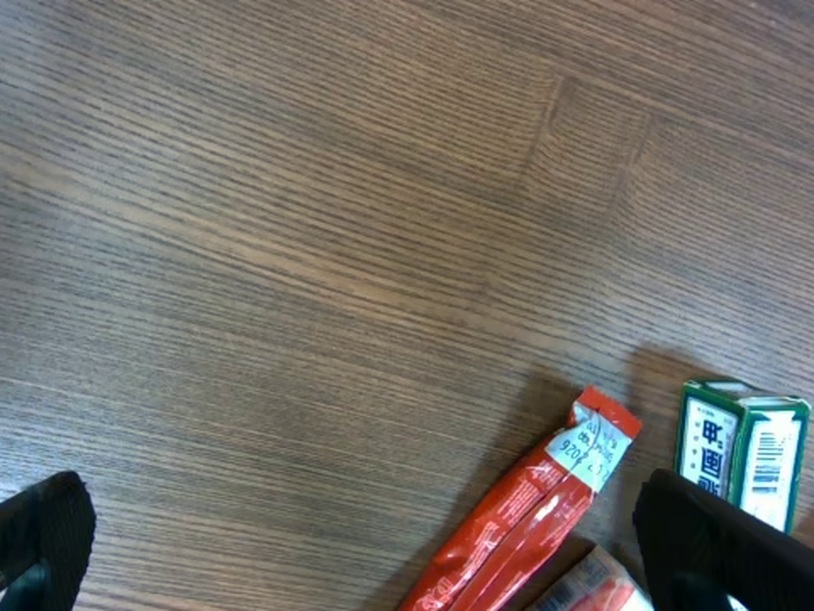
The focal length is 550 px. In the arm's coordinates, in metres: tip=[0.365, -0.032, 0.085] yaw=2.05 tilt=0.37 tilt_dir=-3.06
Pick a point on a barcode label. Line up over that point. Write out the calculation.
Barcode label: at (775, 433)
Spot straight below the gripper: (324, 370)
Offset right in the image ≈ 0.151 m
Offset up in the image ≈ -0.019 m
Image right, in the arm's axes = (cos(yaw), sin(yaw)) = (cos(2.05), sin(2.05)) = (-0.461, 0.887)
Image up, in the arm's axes = (-sin(yaw), cos(yaw)) = (-0.887, -0.461)
Move = offset right × image right + offset up × image up = 0.151 × (-0.461, 0.887) + (-0.019) × (-0.887, -0.461) = (-0.053, 0.143) m
New position = tip + move = (0.365, -0.032) + (-0.053, 0.143) = (0.312, 0.111) m
Distance to move = √((-0.053)² + 0.143²) = 0.153 m
Already lined up (within 0.02 m)? 0.153 ≥ 0.02, so no
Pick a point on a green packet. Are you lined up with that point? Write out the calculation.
Green packet: at (741, 421)
Spot straight below the gripper: (324, 370)
Offset right in the image ≈ 0.140 m
Offset up in the image ≈ -0.015 m
Image right, in the arm's axes = (cos(yaw), sin(yaw)) = (cos(2.05), sin(2.05)) = (-0.461, 0.887)
Image up, in the arm's axes = (-sin(yaw), cos(yaw)) = (-0.887, -0.461)
Move = offset right × image right + offset up × image up = 0.140 × (-0.461, 0.887) + (-0.015) × (-0.887, -0.461) = (-0.051, 0.131) m
New position = tip + move = (0.365, -0.032) + (-0.051, 0.131) = (0.314, 0.099) m
Distance to move = √((-0.051)² + 0.131²) = 0.141 m
Lined up (within 0.02 m)? 0.141 ≥ 0.02, so no
